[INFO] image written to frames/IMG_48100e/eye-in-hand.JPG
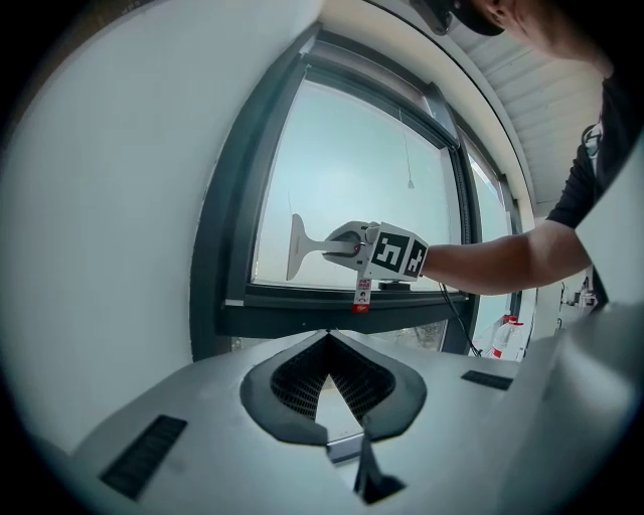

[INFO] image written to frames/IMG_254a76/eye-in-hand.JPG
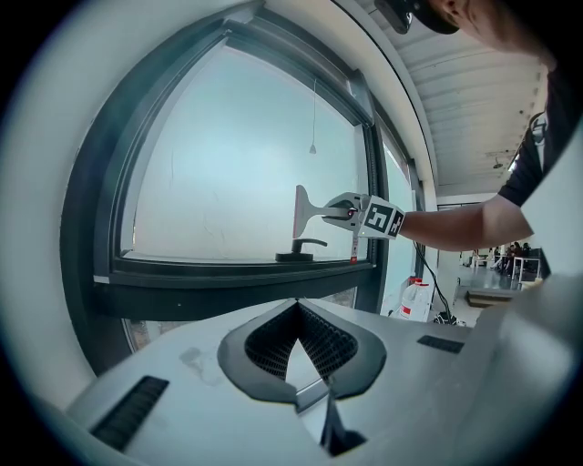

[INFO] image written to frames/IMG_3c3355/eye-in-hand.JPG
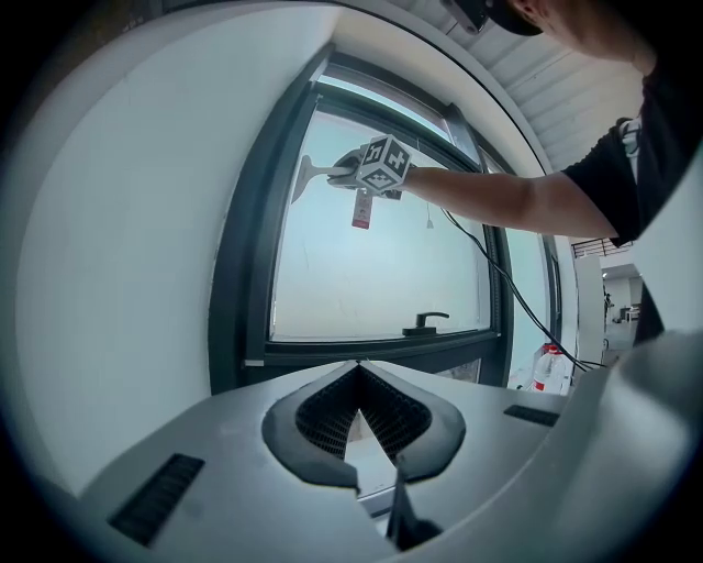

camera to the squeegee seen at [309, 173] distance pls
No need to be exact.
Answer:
352mm
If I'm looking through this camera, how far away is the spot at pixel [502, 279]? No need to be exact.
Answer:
560mm
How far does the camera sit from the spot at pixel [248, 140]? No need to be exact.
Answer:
224mm
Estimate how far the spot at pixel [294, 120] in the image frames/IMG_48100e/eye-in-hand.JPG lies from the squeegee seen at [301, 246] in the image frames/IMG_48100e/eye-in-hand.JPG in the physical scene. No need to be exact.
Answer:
403mm
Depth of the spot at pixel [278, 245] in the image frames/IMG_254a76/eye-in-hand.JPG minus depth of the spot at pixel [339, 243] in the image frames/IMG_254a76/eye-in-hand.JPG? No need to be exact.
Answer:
-147mm
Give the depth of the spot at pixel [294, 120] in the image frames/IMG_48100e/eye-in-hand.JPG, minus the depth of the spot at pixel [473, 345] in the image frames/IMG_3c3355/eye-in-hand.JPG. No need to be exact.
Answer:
-111mm
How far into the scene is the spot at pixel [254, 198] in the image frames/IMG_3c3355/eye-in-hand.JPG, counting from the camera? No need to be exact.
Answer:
247mm
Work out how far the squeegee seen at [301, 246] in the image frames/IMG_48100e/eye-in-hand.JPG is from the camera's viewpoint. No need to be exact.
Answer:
321mm
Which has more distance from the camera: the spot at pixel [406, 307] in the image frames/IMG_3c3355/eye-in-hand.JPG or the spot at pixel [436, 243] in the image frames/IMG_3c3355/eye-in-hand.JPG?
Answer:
the spot at pixel [436, 243] in the image frames/IMG_3c3355/eye-in-hand.JPG
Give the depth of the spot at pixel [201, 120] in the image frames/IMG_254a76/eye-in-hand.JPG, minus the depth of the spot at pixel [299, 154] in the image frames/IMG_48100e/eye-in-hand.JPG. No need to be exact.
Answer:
-126mm
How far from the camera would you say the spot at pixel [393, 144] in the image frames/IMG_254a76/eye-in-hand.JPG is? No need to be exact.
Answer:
1223mm
